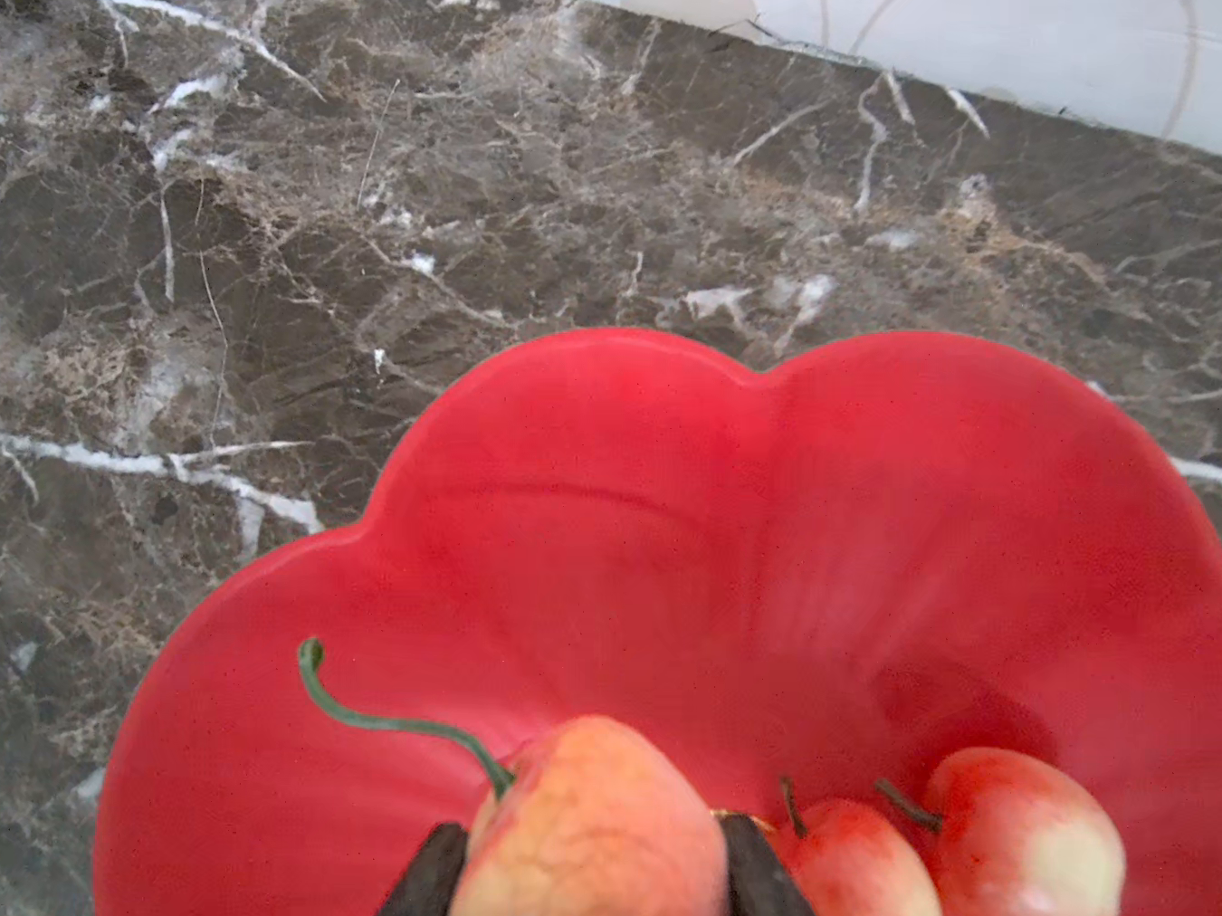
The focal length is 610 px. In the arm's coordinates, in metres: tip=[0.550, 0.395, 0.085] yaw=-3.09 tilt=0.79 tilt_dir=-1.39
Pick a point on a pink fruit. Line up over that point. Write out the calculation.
Pink fruit: at (587, 905)
Going straight down, the gripper lands at: (595, 854)
Error right in the picture ≈ 0.002 m
Error up in the picture ≈ 0.001 m
Picture right, in the arm's axes = (cos(yaw), sin(yaw)) = (cos(-3.09), sin(-3.09)) = (-0.999, -0.052)
Picture up, in the arm's axes = (-sin(yaw), cos(yaw)) = (0.052, -0.999)
Move = error right · picture right + error up · picture up = 0.002 · (-0.999, -0.052) + 0.001 · (0.052, -0.999) = (-0.002, -0.001) m
Goal = tip + move = (0.550, 0.395) + (-0.002, -0.001) = (0.548, 0.394) m
Length of the move = √((-0.002)² + (-0.001)²) = 0.002 m
Lined up before the move (within 0.02 m)? 0.002 < 0.02, so yes
